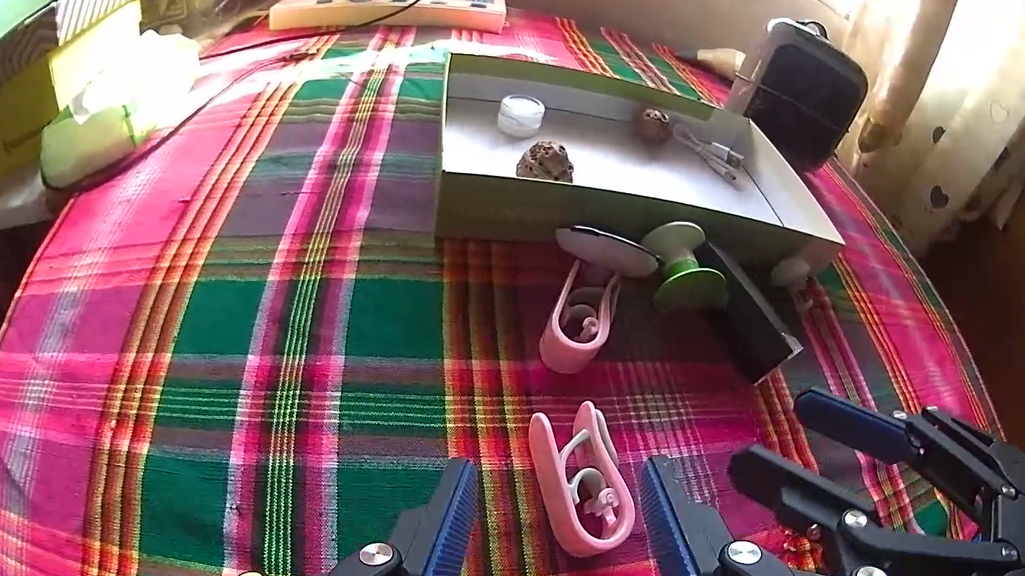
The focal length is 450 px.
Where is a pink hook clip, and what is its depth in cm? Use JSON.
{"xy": [594, 487], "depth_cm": 13.2}
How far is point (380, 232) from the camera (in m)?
0.180
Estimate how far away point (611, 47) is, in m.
0.433
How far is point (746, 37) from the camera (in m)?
0.539
